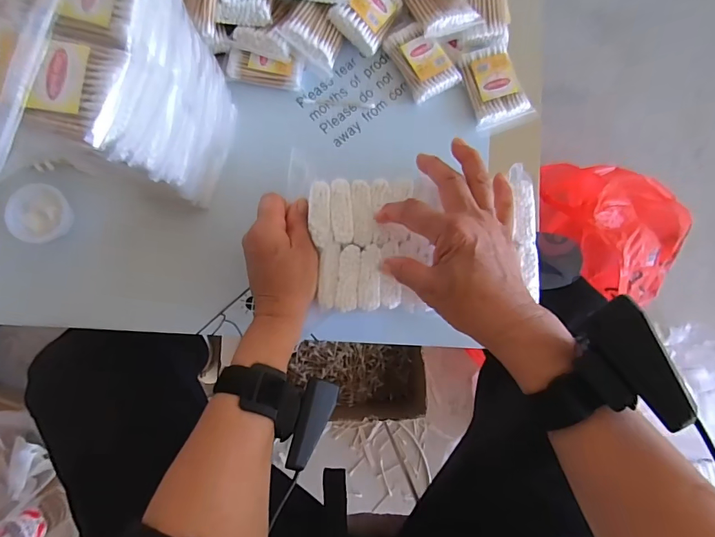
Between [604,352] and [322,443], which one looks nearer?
[604,352]

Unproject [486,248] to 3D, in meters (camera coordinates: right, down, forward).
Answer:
(0.088, -0.014, 0.287)

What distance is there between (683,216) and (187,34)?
0.844 metres

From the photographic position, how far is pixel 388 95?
44.6 centimetres

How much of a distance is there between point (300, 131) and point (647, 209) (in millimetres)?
679

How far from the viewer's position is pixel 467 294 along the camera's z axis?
281 millimetres

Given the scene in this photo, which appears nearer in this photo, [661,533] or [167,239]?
[661,533]

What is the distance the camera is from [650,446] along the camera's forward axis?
8.97 inches

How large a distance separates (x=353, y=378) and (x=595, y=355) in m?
0.601

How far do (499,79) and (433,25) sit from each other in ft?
0.289

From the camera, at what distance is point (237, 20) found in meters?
0.400

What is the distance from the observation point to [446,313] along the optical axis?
292 millimetres

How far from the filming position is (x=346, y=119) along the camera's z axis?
1.447 feet

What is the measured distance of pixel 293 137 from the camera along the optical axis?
0.439 metres

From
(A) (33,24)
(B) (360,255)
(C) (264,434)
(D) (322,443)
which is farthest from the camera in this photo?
(D) (322,443)

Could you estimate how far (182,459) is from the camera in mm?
277

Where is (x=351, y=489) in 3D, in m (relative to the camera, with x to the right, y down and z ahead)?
(-0.012, 0.438, 0.828)

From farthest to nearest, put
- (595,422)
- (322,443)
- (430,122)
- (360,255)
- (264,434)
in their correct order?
1. (322,443)
2. (430,122)
3. (360,255)
4. (264,434)
5. (595,422)

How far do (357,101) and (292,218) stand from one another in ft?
0.540

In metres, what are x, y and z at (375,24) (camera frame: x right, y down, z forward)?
(0.018, -0.245, 0.421)

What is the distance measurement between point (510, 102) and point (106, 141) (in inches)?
14.81

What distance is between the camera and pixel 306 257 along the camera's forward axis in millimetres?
347

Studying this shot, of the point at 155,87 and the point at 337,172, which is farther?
the point at 337,172
